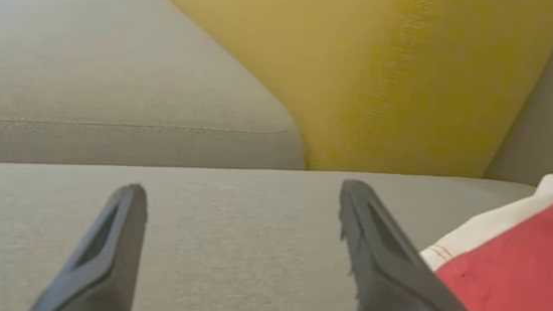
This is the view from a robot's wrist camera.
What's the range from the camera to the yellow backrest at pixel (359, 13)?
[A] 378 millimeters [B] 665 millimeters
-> B
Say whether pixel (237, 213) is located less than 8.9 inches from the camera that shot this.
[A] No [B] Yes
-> A
